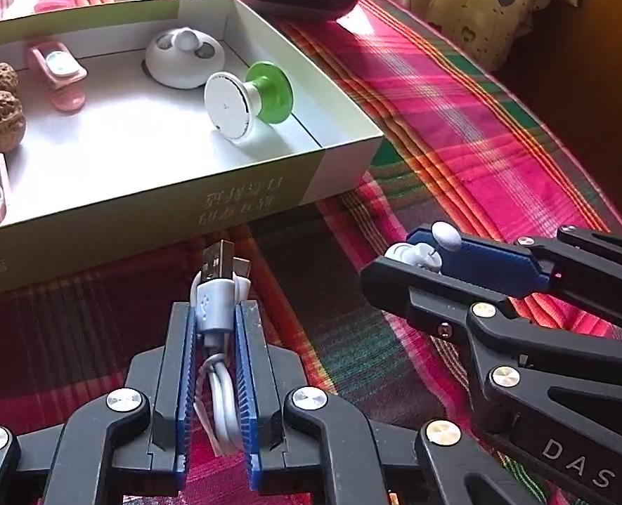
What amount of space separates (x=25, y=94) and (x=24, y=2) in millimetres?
130

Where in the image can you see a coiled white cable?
(218, 310)

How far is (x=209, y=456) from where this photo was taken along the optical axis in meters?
0.12

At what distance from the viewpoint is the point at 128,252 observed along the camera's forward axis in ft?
0.48

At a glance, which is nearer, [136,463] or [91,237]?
[136,463]

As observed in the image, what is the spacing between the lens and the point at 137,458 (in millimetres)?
67

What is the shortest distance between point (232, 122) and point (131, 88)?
0.07 m

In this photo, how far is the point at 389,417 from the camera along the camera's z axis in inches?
5.94

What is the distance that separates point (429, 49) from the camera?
1.222 ft

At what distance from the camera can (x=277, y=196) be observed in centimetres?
17.1

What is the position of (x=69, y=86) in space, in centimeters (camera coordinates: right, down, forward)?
(-12.2, -8.5, 18.5)

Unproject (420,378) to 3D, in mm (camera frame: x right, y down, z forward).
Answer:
(45, 50, 165)

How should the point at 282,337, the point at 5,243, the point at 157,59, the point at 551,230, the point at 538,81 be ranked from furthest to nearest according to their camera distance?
1. the point at 538,81
2. the point at 551,230
3. the point at 157,59
4. the point at 282,337
5. the point at 5,243

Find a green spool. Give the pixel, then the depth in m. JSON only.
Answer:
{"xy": [249, 99], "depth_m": 0.180}

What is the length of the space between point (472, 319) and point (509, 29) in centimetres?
93.2

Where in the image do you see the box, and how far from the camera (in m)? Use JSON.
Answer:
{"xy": [86, 246], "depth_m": 0.131}

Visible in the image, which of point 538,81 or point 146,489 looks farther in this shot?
point 538,81

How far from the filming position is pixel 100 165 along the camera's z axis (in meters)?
0.17

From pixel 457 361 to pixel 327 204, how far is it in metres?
0.09

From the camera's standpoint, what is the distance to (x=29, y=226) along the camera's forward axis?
10.8 cm
